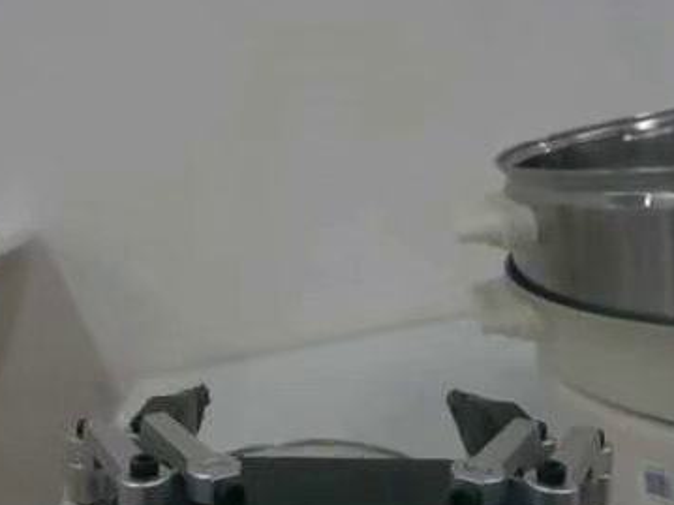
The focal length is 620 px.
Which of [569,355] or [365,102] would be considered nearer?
[569,355]

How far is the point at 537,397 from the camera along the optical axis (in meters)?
0.540

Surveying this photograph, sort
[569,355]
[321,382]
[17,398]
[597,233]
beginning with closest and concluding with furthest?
[597,233] < [569,355] < [321,382] < [17,398]

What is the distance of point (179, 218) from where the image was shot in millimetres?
714

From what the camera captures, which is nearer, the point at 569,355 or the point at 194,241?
the point at 569,355

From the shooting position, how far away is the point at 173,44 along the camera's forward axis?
673 millimetres

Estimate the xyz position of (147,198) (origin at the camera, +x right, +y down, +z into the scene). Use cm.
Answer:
(-22.1, -6.3, 70.7)

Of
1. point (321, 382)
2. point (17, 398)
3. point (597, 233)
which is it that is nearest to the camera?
point (597, 233)

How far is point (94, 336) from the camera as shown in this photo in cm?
74.1

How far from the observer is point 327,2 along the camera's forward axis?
2.203ft

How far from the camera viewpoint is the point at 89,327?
0.738m

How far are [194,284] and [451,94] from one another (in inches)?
14.53

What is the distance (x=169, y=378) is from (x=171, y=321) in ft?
0.220

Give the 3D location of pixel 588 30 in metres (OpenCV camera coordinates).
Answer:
(0.276, -0.244, 0.689)

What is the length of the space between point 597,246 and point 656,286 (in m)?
0.033

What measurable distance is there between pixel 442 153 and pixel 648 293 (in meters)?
0.432

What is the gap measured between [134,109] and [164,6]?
0.117m

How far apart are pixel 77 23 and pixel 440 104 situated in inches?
16.23

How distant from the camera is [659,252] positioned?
290 millimetres

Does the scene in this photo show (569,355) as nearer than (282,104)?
Yes

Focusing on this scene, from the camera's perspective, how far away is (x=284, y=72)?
68.4 centimetres

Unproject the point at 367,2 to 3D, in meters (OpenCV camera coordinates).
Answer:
(0.032, -0.272, 0.673)

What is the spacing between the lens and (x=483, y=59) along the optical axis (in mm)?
691
